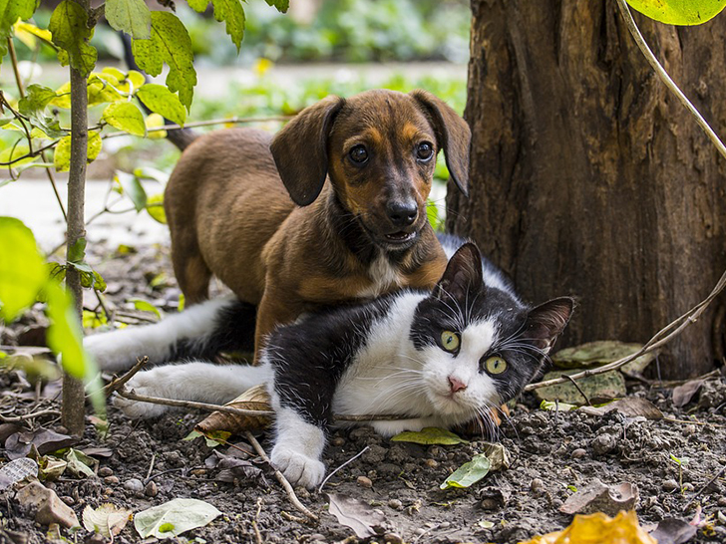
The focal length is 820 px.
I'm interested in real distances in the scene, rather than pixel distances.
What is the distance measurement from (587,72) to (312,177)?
1144 millimetres

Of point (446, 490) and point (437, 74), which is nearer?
point (446, 490)

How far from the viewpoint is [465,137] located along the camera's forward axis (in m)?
3.32

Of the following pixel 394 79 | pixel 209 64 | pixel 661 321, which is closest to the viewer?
pixel 661 321

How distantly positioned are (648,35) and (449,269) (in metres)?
1.17

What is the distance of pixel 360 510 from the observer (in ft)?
7.83

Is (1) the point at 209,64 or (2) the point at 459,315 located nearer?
(2) the point at 459,315

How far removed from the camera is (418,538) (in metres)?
2.21

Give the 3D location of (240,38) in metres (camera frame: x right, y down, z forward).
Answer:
(-0.34, -0.66, 2.32)

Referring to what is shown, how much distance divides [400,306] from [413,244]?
0.24 meters

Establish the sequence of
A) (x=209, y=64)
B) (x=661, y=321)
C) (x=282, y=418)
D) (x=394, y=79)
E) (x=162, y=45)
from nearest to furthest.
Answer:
(x=162, y=45)
(x=282, y=418)
(x=661, y=321)
(x=394, y=79)
(x=209, y=64)

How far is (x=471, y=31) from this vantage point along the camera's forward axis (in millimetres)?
3622

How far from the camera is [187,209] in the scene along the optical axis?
404 cm

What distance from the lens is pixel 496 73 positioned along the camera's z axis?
348 cm

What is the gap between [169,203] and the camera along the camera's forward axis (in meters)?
4.09

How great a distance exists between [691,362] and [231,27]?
7.64 feet

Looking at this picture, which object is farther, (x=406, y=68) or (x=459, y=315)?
(x=406, y=68)

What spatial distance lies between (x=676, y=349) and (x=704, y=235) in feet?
1.58

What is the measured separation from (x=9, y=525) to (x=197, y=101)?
8133 millimetres

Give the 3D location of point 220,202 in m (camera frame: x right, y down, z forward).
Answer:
(-0.66, -0.32, 3.82)

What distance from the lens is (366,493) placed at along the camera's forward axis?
2514mm

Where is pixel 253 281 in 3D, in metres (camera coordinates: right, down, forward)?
(-0.49, 0.04, 3.69)

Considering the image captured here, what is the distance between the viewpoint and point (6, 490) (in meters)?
2.23
